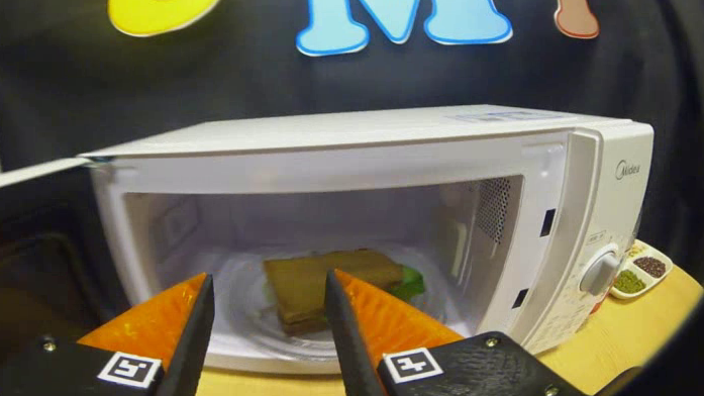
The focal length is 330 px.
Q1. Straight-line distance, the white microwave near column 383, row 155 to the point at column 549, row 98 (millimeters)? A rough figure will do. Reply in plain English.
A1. Around 485 millimeters.

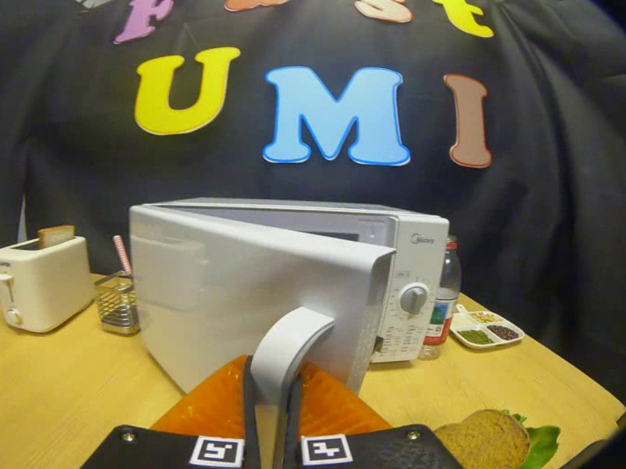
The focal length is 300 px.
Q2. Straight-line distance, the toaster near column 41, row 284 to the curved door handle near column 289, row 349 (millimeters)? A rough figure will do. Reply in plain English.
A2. Around 483 millimeters.

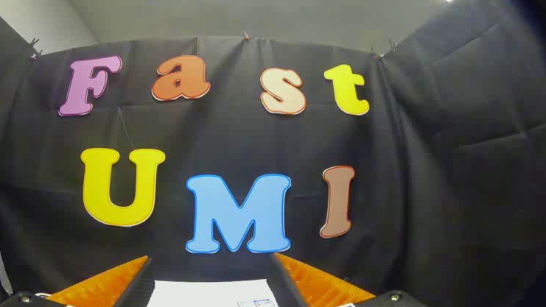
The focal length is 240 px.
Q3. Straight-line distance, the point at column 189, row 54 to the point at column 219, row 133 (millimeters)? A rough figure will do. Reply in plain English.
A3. Around 446 millimeters.

